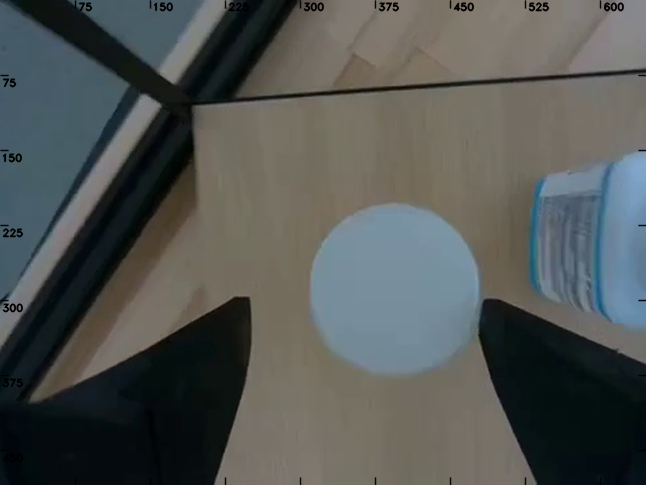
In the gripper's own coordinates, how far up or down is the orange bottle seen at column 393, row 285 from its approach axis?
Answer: 0.8cm up
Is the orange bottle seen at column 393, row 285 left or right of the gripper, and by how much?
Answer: 0.5cm right
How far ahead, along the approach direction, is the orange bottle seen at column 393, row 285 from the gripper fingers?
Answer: 0.5cm
